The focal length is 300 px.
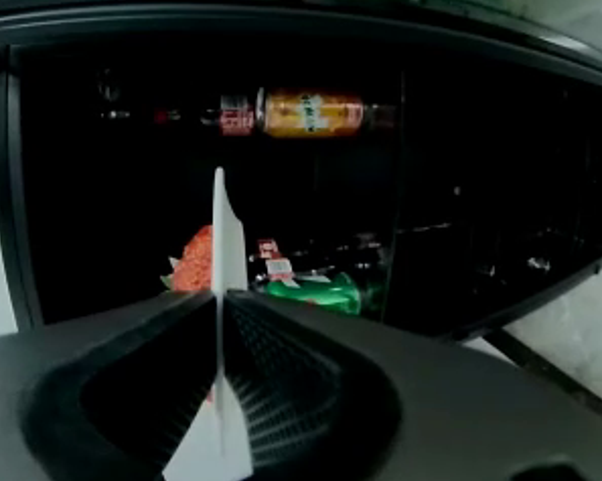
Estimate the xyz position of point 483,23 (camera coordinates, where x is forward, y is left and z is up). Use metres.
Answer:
(0.210, -0.168, 0.168)

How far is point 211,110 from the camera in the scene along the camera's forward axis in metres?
0.337

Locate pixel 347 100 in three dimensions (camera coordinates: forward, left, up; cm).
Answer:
(31.5, -5.6, 14.8)

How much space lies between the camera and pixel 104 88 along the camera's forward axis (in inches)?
8.40

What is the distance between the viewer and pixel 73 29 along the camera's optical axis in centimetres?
12.2

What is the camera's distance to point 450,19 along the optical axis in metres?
0.198

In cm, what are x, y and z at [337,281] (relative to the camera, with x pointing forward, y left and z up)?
(39.9, -4.5, -5.0)

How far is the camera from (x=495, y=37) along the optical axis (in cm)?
22.0

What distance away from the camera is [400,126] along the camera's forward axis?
28.3cm

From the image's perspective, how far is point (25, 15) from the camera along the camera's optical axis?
10.3 centimetres

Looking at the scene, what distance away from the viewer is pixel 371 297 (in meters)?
0.400

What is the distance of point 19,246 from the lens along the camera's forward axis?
0.205m
